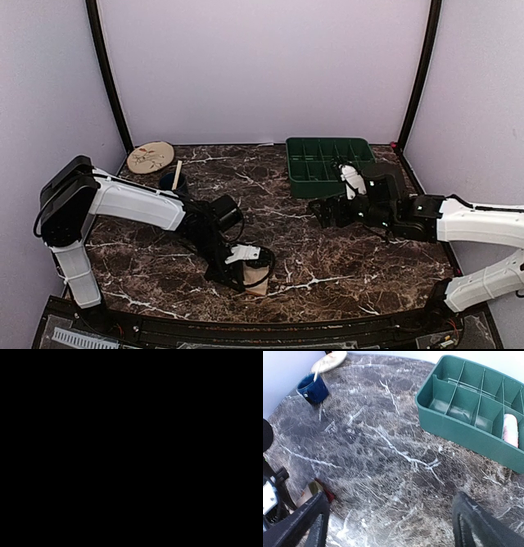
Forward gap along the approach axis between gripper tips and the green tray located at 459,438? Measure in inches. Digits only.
6.9
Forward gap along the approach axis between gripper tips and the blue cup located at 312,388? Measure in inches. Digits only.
14.0
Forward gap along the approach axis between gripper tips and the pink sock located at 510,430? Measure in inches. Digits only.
5.9
